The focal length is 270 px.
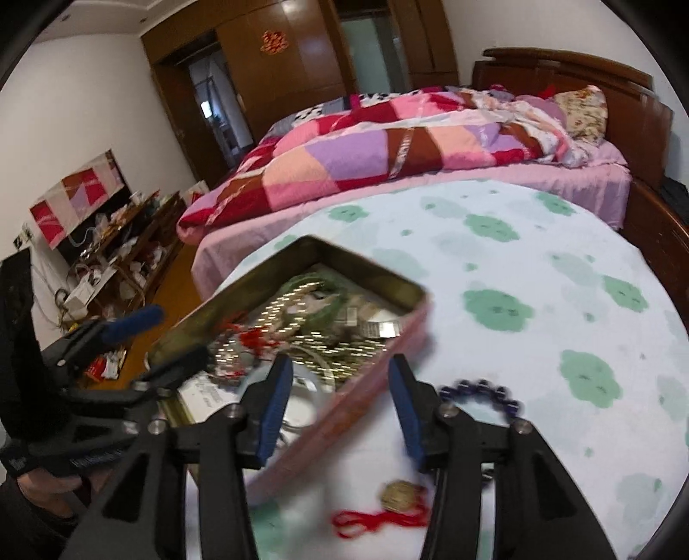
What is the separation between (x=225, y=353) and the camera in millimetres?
221

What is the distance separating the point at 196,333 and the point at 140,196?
2.023 metres

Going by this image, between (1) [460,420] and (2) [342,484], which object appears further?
(2) [342,484]

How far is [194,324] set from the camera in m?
0.214

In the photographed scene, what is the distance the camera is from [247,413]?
0.239 feet

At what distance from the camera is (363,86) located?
2818mm

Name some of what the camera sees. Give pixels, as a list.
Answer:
- red cord (388, 517)
- dark bead bracelet (482, 387)

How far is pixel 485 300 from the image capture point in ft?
0.676

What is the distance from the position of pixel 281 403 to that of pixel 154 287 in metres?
1.919

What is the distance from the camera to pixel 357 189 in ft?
2.414

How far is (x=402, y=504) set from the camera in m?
0.116

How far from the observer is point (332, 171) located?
28.41 inches

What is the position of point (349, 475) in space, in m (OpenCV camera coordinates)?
(0.008, 0.116, 0.141)

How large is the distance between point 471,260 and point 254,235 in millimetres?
661

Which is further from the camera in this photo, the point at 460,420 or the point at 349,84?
the point at 349,84

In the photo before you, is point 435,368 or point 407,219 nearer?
point 435,368

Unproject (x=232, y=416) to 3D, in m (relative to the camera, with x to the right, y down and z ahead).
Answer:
(-0.031, 0.037, 0.069)

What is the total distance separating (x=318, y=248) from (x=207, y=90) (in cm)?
443.3
